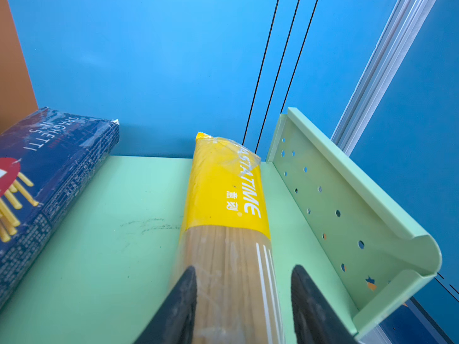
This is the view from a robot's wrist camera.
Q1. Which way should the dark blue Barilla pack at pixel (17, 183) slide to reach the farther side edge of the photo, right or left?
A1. right

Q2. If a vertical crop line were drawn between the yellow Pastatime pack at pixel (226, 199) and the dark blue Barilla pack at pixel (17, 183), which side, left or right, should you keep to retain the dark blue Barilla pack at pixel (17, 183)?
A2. left

